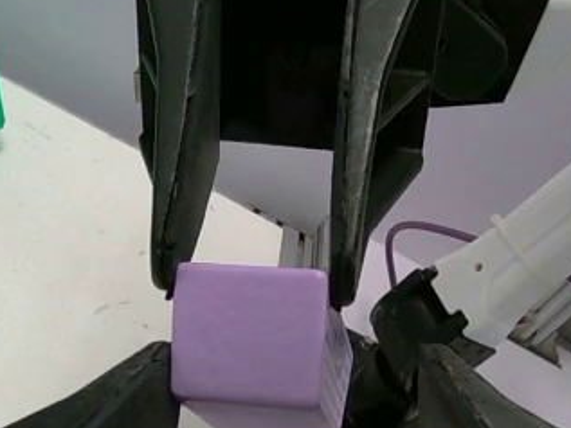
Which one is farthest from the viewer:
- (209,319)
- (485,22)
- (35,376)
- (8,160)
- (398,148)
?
(8,160)

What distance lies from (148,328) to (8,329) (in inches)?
4.22

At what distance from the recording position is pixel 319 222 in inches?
32.89

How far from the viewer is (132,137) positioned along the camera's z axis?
78.7 cm

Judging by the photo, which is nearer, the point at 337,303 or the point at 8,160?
the point at 337,303

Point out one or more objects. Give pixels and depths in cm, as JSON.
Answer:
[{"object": "block", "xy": [258, 349], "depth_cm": 13.1}]

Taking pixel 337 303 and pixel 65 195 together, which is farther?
pixel 65 195

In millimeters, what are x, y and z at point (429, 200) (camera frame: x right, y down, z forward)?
(168, -15, 823)

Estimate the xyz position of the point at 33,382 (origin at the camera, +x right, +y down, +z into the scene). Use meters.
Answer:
(-0.164, 0.110, 0.460)

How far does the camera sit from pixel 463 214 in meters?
0.828

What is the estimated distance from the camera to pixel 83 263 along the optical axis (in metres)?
0.569

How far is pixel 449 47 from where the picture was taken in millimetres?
278

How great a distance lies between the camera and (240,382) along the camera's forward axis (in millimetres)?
130

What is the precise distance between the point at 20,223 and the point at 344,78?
0.471 metres

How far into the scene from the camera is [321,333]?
0.430 ft

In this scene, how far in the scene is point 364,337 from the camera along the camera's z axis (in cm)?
67.6

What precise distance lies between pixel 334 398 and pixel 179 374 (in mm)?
32

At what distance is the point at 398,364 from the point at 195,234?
1.324 feet
